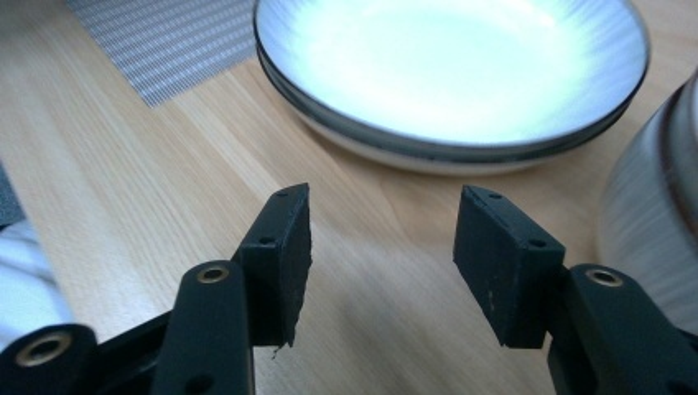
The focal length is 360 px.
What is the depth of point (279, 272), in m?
0.068
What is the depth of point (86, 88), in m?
0.195
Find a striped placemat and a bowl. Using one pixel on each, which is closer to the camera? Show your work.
Striped placemat: at (170, 41), depth ≈ 21.8 cm
Bowl: at (451, 86), depth ≈ 18.1 cm
Compare the depths: 18.1 < 21.8
Answer: bowl
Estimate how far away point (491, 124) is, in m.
0.163
